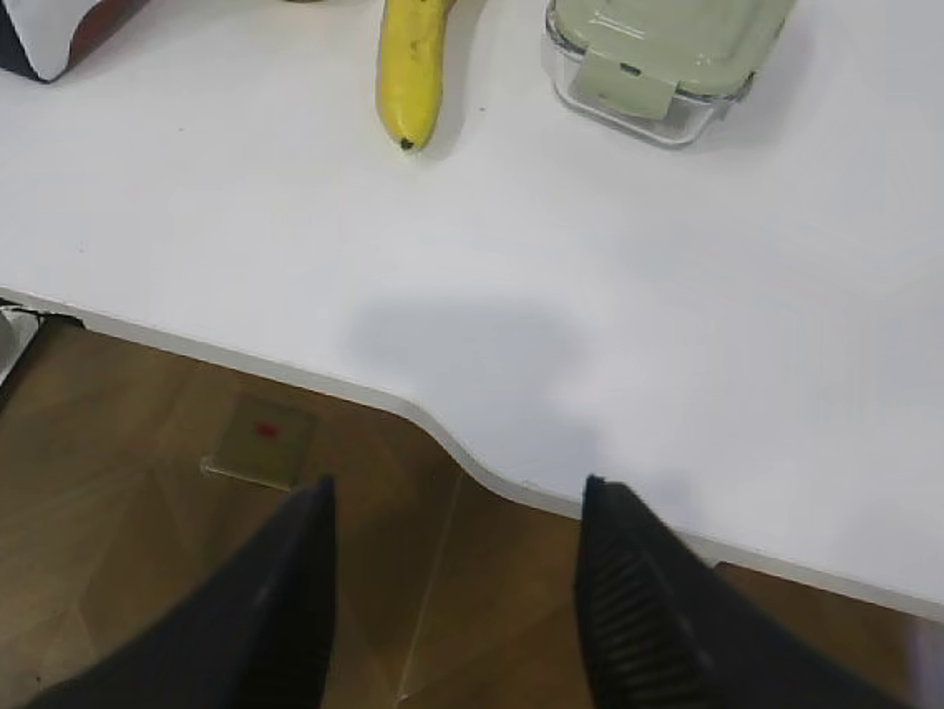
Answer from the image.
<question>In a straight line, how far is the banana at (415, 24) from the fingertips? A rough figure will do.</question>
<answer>approx. 0.35 m</answer>
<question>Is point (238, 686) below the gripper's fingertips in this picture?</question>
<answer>yes</answer>
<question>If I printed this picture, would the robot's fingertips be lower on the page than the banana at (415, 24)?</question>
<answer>yes</answer>
